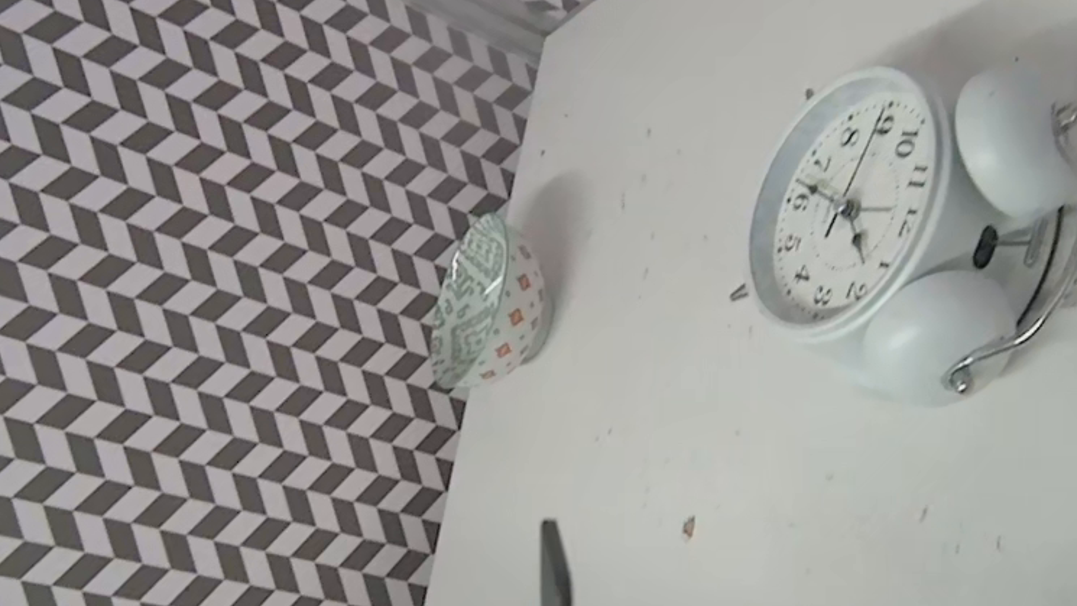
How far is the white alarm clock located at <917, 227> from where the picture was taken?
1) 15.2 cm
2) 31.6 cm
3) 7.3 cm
2) 31.6 cm
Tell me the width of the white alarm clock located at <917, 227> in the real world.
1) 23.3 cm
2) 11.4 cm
2) 11.4 cm
